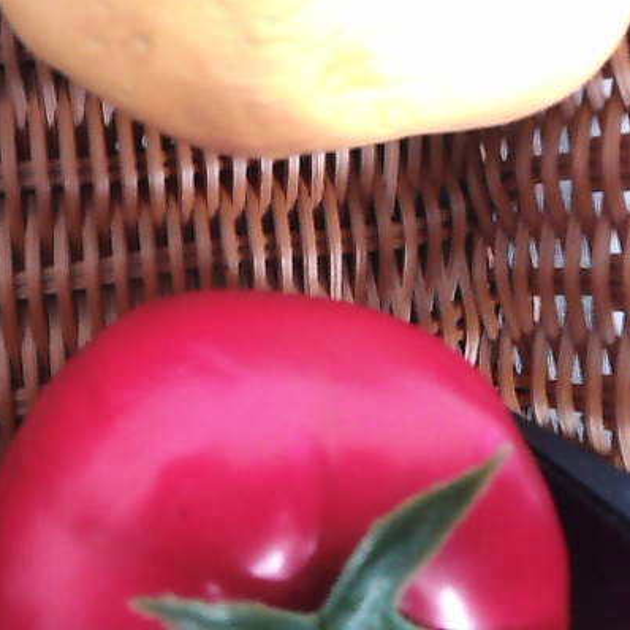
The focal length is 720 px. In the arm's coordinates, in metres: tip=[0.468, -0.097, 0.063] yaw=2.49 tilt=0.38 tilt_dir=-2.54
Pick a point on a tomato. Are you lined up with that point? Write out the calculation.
Tomato: pixel (263, 474)
Where the gripper would land: (216, 423)
Offset right in the picture ≈ -0.001 m
Offset up in the picture ≈ 0.007 m (measured in the arm's xy plane; from this camera angle, the point appears below the landing spot)
Picture right, in the arm's axes = (cos(yaw), sin(yaw)) = (cos(2.49), sin(2.49)) = (-0.795, 0.606)
Picture up, in the arm's axes = (-sin(yaw), cos(yaw)) = (-0.606, -0.795)
Move = offset right × picture right + offset up × picture up = -0.001 × (-0.795, 0.606) + 0.007 × (-0.606, -0.795) = (-0.003, -0.006) m
New position = tip + move = (0.468, -0.097) + (-0.003, -0.006) = (0.465, -0.103) m
Distance to move = √((-0.003)² + (-0.006)²) = 0.007 m
Lined up (within 0.02 m)? 0.007 < 0.02, so yes
